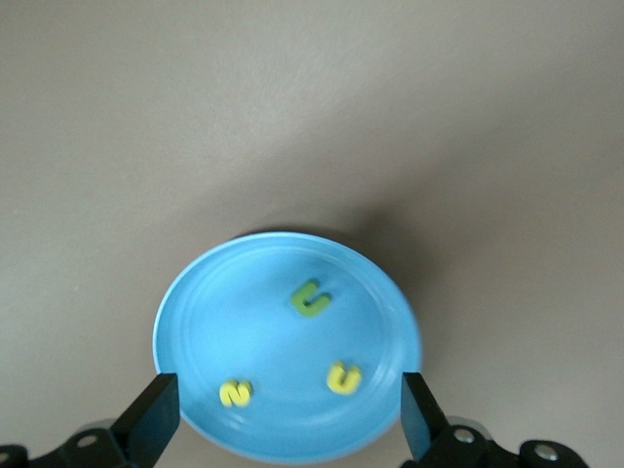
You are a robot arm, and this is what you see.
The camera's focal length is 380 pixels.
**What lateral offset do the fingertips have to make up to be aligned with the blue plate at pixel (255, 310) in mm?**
35mm to the left

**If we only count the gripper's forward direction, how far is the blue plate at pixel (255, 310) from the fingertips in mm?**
125mm

